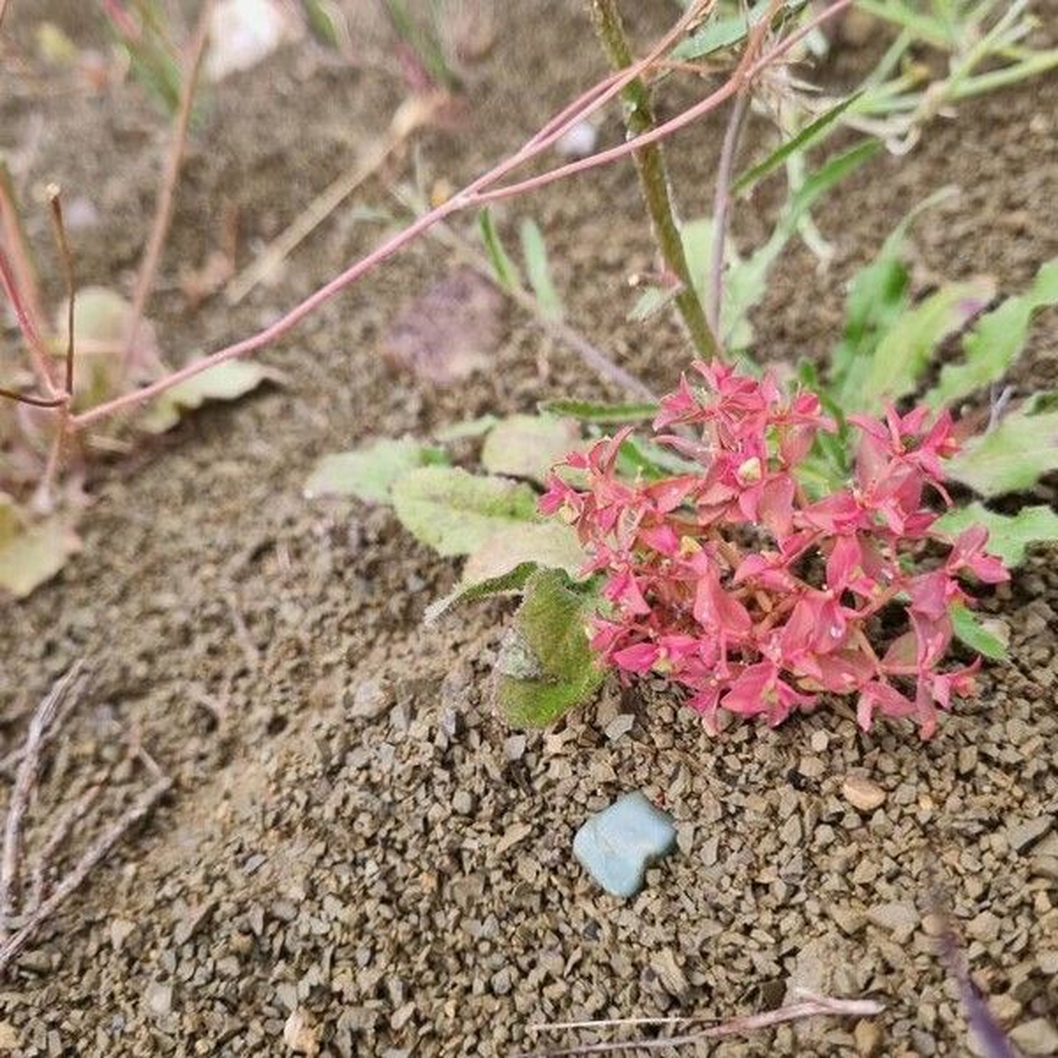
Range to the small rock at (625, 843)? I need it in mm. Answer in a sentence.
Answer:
The camera is separated from the small rock at (625, 843) by 320 millimetres.
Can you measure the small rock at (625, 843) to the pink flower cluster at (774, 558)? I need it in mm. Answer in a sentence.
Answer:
The real-world distance between the small rock at (625, 843) and the pink flower cluster at (774, 558) is approximately 53 millimetres.
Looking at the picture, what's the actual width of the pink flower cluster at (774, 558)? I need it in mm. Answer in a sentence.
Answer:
The breadth of the pink flower cluster at (774, 558) is about 74 millimetres.
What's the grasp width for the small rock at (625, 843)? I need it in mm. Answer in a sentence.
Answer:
The small rock at (625, 843) measures 15 millimetres across.
